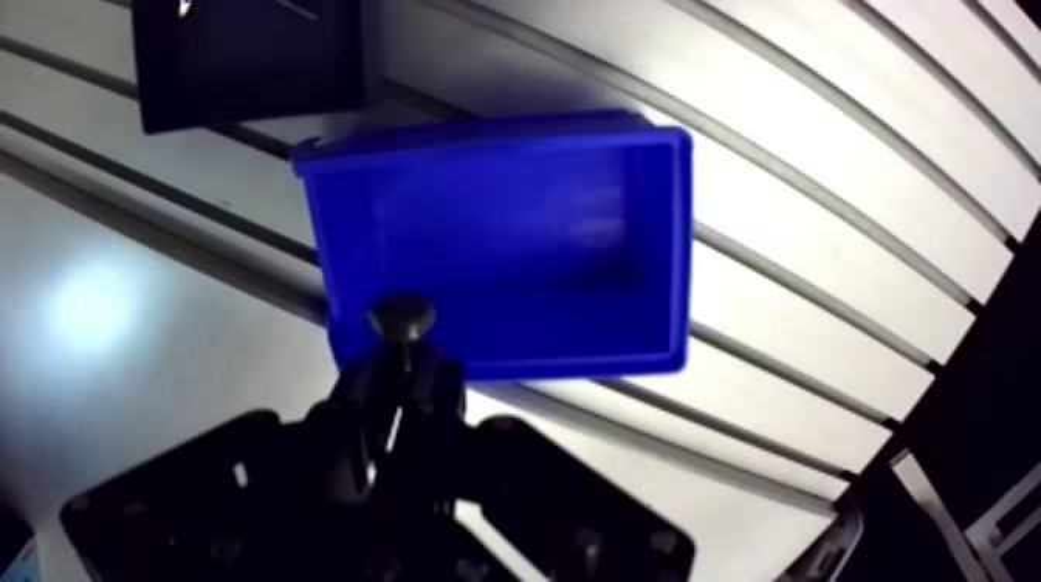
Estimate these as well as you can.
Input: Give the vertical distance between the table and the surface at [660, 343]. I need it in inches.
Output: about 2.5 inches
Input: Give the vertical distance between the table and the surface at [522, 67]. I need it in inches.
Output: about 0.0 inches
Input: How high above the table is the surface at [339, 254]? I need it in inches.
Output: about 1.2 inches
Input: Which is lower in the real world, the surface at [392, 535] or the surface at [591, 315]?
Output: the surface at [591, 315]
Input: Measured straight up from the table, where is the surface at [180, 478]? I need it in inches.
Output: about 8.3 inches
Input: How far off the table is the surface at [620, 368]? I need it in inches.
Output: about 2.9 inches
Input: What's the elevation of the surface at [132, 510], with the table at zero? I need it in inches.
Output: about 8.7 inches
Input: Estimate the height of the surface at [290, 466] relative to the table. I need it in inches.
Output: about 8.1 inches
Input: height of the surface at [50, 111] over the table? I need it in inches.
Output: about 0.0 inches
